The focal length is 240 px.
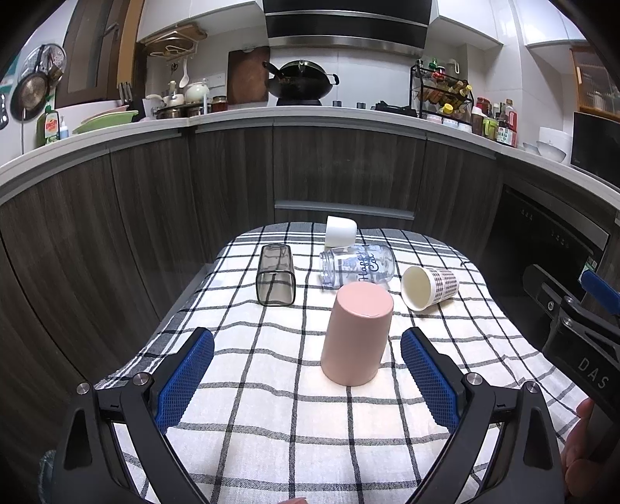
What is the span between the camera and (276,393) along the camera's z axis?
23.9cm

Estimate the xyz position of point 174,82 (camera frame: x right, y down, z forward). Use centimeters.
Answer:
(-83.3, -114.3, 99.9)

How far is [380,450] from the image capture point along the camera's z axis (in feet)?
0.584

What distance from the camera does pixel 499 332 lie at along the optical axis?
0.300m

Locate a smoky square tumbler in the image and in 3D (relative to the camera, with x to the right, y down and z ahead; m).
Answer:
(275, 279), at (-0.055, 0.027, 0.413)

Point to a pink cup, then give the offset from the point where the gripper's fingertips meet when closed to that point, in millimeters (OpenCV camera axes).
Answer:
(357,333), offset (47, 30, 82)

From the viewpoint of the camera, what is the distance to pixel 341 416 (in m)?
0.216

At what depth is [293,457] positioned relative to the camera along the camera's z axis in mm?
173

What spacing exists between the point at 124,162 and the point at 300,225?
0.591 metres

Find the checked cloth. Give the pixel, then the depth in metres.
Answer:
(271, 407), 0.222 metres

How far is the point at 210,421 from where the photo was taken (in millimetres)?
195

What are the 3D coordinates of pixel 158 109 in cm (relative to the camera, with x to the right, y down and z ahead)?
(-92.2, -96.0, 102.7)

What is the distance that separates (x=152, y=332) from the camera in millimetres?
748

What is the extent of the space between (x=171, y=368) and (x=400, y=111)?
46.37 inches

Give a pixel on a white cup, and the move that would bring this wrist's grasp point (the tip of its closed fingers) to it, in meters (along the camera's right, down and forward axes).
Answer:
[340, 231], offset (0.070, -0.103, 0.360)

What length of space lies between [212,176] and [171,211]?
0.238 m

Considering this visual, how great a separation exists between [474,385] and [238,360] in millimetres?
269

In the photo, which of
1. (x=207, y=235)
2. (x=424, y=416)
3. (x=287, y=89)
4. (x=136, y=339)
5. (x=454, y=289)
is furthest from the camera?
(x=207, y=235)

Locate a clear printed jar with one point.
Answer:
[357, 266]

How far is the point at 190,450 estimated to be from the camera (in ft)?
0.528

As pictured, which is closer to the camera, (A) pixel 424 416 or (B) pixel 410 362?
(B) pixel 410 362

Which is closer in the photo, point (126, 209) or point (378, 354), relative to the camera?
point (378, 354)
